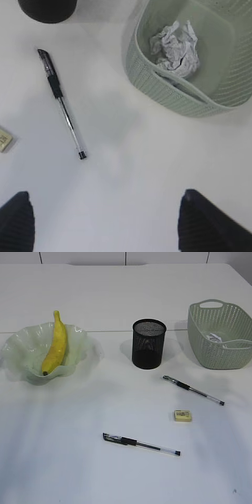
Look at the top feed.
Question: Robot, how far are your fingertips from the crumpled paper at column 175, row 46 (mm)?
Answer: 311

